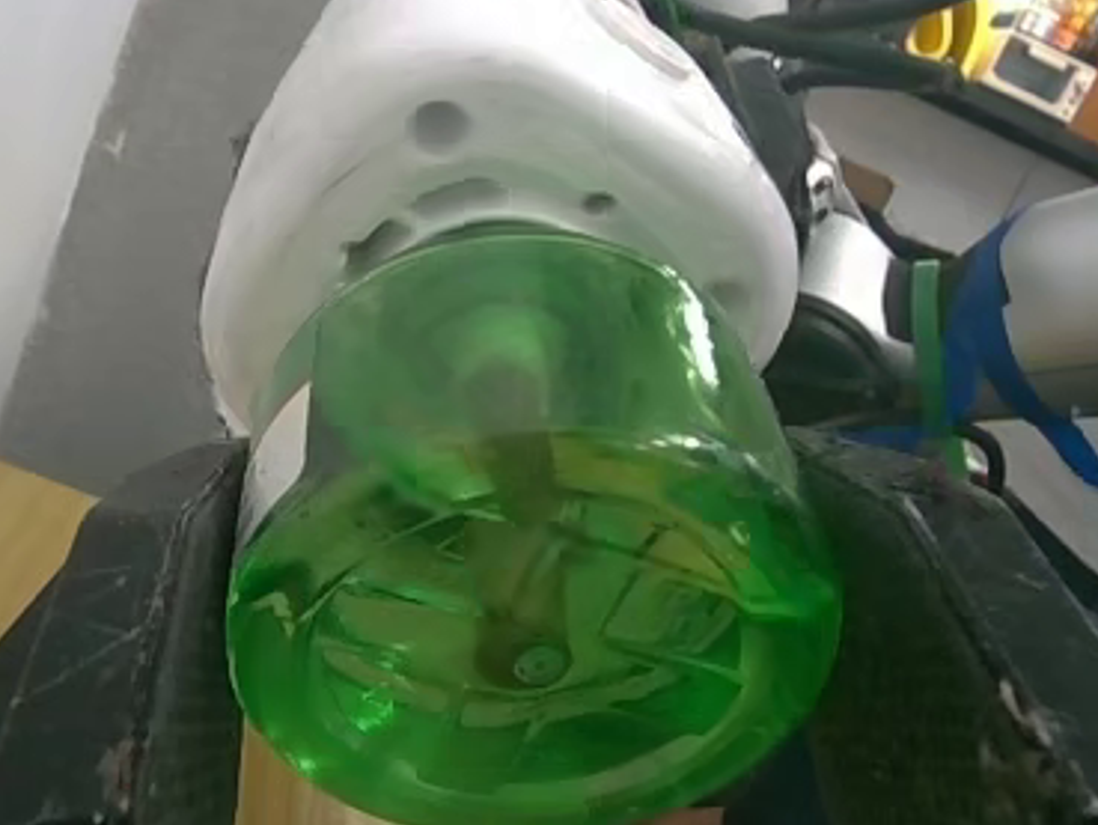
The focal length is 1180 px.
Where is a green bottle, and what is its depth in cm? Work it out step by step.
Position in the image: (540, 594)
Edge pixels: (242, 531), (813, 531)
Size in the image = 813 - 242 = 571 px
Real size ≈ 3.8 cm
Distance = focal length * real size / size in the image = 1180 * 3.8 / 571 = 7.9 cm
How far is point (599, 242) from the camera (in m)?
0.093
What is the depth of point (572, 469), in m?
0.075
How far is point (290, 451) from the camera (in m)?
0.084
